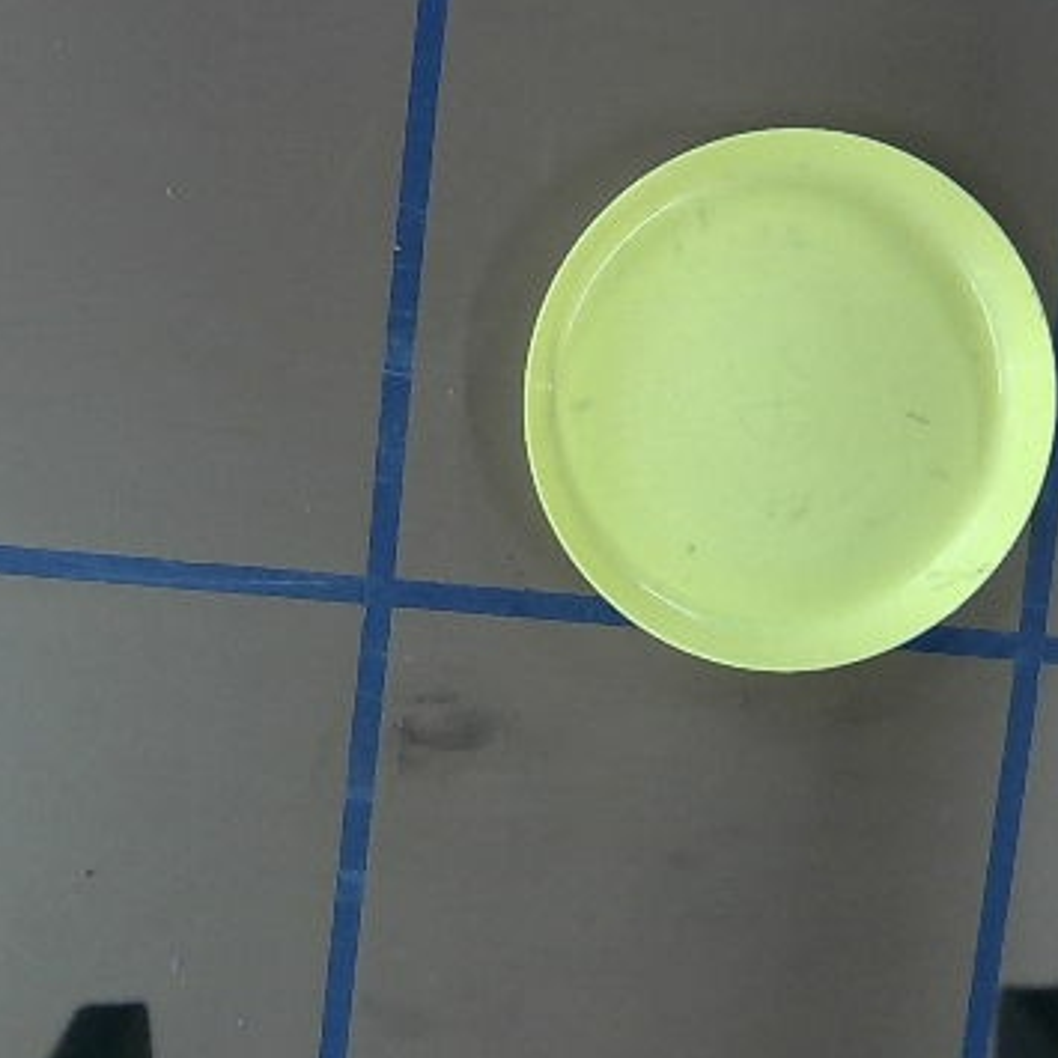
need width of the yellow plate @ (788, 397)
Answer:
18.4 centimetres.
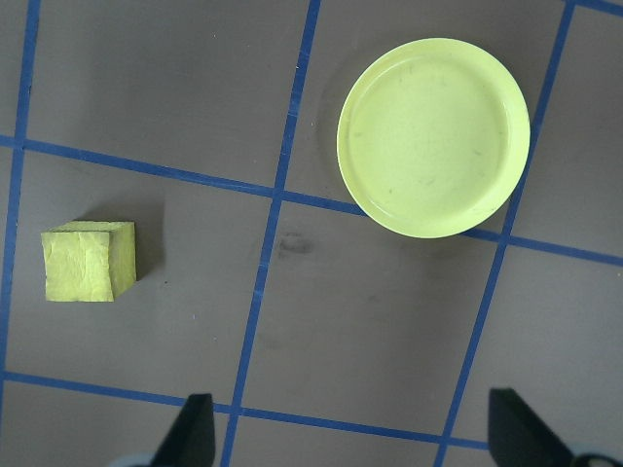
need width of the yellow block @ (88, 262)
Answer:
8.0 centimetres.
